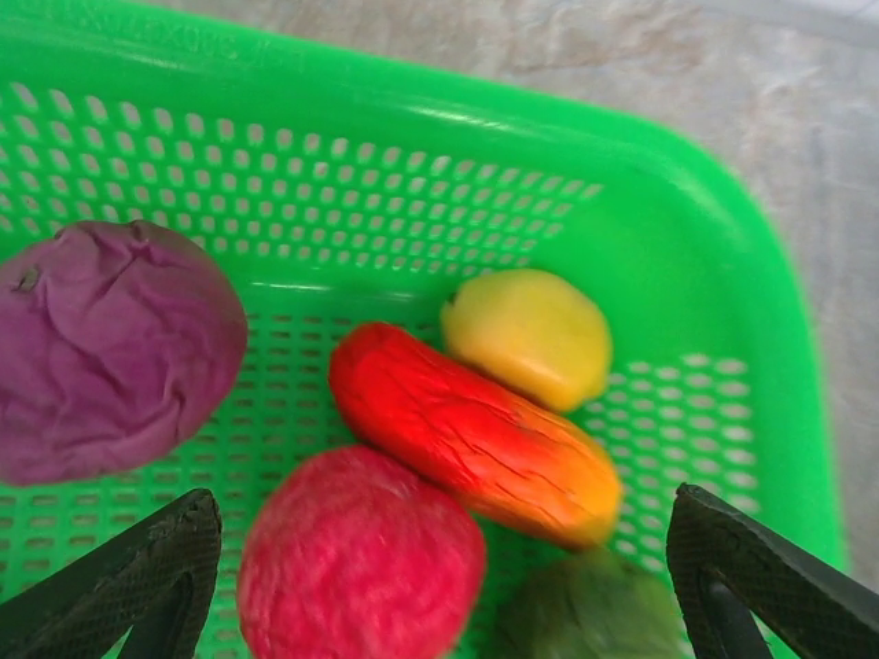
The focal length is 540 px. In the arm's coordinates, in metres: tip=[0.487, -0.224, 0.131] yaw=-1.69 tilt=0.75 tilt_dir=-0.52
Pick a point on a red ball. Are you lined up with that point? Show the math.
Red ball: at (360, 556)
Going straight down, the gripper lands at: (372, 489)
Gap right in the picture ≈ -0.005 m
Gap up in the picture ≈ -0.016 m
Picture right, in the arm's axes = (cos(yaw), sin(yaw)) = (cos(-1.69), sin(-1.69)) = (-0.119, -0.993)
Picture up, in the arm's axes = (-sin(yaw), cos(yaw)) = (0.993, -0.119)
Move = gap right * picture right + gap up * picture up = -0.005 * (-0.119, -0.993) + (-0.016) * (0.993, -0.119) = (-0.015, 0.007) m
Goal = tip + move = (0.487, -0.224) + (-0.015, 0.007) = (0.472, -0.217) m
Distance to move = sqrt((-0.015)^2 + 0.007^2) = 0.017 m
Lined up (within 0.02 m)? 0.017 < 0.02, so yes
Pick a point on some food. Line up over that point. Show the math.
Food: at (474, 433)
Going straight down, the gripper lands at: (372, 489)
Gap right in the picture ≈ 0.037 m
Gap up in the picture ≈ 0.016 m
Picture right, in the arm's axes = (cos(yaw), sin(yaw)) = (cos(-1.69), sin(-1.69)) = (-0.119, -0.993)
Picture up, in the arm's axes = (-sin(yaw), cos(yaw)) = (0.993, -0.119)
Move = gap right * picture right + gap up * picture up = 0.037 * (-0.119, -0.993) + 0.016 * (0.993, -0.119) = (0.011, -0.039) m
Goal = tip + move = (0.487, -0.224) + (0.011, -0.039) = (0.498, -0.263) m
Distance to move = sqrt(0.011^2 + (-0.039)^2) = 0.041 m
Lined up to begin with (within 0.02 m)? 0.041 >= 0.02, so no
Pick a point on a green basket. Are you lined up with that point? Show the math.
Green basket: at (412, 150)
Going straight down, the gripper lands at: (372, 489)
Gap right in the picture ≈ 0.004 m
Gap up in the picture ≈ 0.091 m
Picture right, in the arm's axes = (cos(yaw), sin(yaw)) = (cos(-1.69), sin(-1.69)) = (-0.119, -0.993)
Picture up, in the arm's axes = (-sin(yaw), cos(yaw)) = (0.993, -0.119)
Move = gap right * picture right + gap up * picture up = 0.004 * (-0.119, -0.993) + 0.091 * (0.993, -0.119) = (0.090, -0.015) m
Goal = tip + move = (0.487, -0.224) + (0.090, -0.015) = (0.577, -0.239) m
Distance to move = sqrt(0.090^2 + (-0.015)^2) = 0.091 m
Lined up (within 0.02 m)? 0.091 >= 0.02, so no
